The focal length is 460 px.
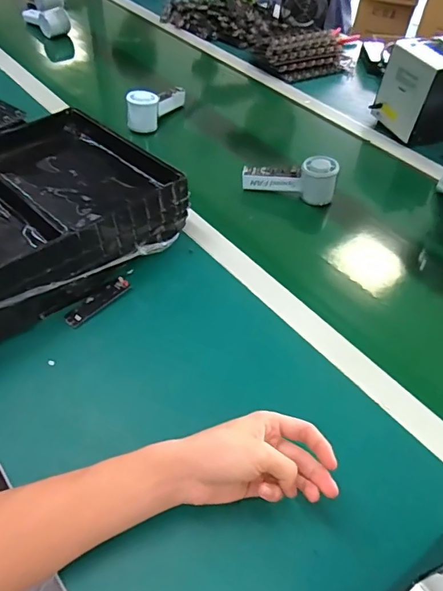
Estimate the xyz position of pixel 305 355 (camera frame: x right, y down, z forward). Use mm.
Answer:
(102, 74, 558)

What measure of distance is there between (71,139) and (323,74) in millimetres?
646

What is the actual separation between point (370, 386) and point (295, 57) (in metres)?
0.824

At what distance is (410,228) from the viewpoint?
101.7 cm

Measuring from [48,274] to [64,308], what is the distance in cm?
6.1

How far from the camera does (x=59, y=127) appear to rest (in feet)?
2.401

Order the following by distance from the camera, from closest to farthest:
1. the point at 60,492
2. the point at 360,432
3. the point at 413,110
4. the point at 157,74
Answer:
the point at 60,492 < the point at 360,432 < the point at 413,110 < the point at 157,74

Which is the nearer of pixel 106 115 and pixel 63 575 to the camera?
pixel 63 575

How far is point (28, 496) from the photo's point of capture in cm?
36.9

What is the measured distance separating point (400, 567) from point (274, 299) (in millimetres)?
332

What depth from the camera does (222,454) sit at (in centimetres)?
37.9

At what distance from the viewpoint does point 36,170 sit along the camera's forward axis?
694 mm

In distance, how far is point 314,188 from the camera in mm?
730

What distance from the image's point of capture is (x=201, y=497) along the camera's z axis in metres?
0.394

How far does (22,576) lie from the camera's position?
35.6cm

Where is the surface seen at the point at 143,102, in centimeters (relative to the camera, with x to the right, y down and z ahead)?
(-14.3, -35.4, 83.5)

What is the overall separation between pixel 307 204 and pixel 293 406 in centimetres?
37.4

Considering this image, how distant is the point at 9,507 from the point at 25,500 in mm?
12

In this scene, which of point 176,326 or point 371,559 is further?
point 176,326

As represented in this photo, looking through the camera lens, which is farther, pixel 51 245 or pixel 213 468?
pixel 51 245

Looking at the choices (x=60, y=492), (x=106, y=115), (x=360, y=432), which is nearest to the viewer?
(x=60, y=492)

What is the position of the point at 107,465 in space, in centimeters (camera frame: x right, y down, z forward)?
(-9.8, 14.5, 39.0)

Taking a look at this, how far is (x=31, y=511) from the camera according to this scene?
35.8cm
